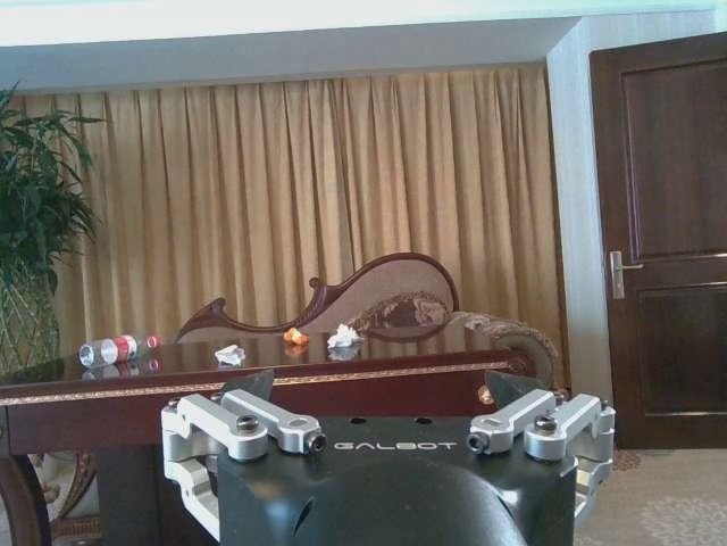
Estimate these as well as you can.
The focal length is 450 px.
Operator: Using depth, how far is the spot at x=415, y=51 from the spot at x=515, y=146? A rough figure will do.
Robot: 103 centimetres
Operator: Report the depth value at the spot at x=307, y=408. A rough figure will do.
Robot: It's 96 centimetres away.
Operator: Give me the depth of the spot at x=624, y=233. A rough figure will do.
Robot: Around 223 centimetres.
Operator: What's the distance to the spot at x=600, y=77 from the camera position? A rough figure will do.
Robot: Around 224 centimetres.
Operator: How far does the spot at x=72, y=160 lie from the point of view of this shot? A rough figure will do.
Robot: 303 centimetres or so.
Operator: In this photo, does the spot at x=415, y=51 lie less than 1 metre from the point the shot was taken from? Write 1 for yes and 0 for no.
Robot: 0
